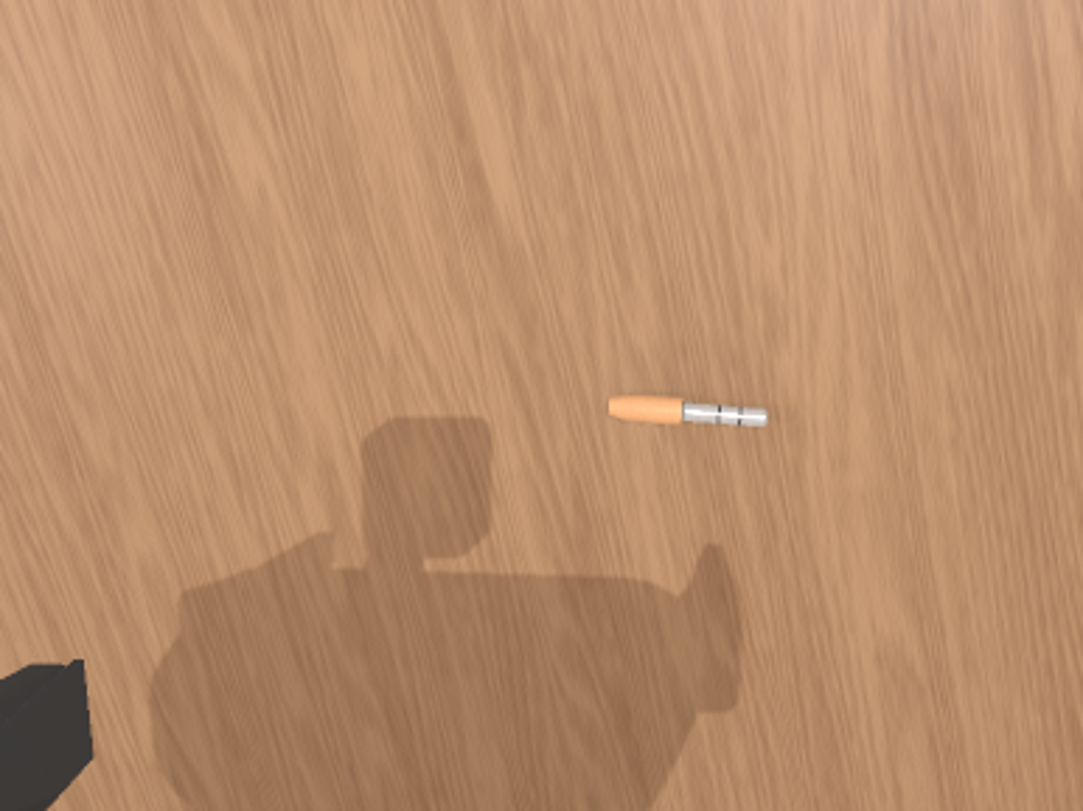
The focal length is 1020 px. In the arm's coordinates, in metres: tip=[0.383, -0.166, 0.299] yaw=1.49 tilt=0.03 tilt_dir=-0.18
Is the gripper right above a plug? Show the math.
Plug: at (680, 411)
Spot straight below the gripper: (716, 208)
Error right in the picture ≈ -0.011 m
Error up in the picture ≈ -0.070 m
Picture right, in the arm's axes = (cos(yaw), sin(yaw)) = (cos(1.49), sin(1.49)) = (0.081, 0.997)
Picture up, in the arm's axes = (-sin(yaw), cos(yaw)) = (-0.997, 0.081)
Move = error right · picture right + error up · picture up = -0.011 · (0.081, 0.997) + (-0.070) · (-0.997, 0.081) = (0.069, -0.017) m
New position = tip + move = (0.383, -0.166) + (0.069, -0.017) = (0.452, -0.183) m
Length of the move = √(0.069² + (-0.017)²) = 0.071 m
Lined up (within 0.02 m)? 0.071 ≥ 0.02, so no
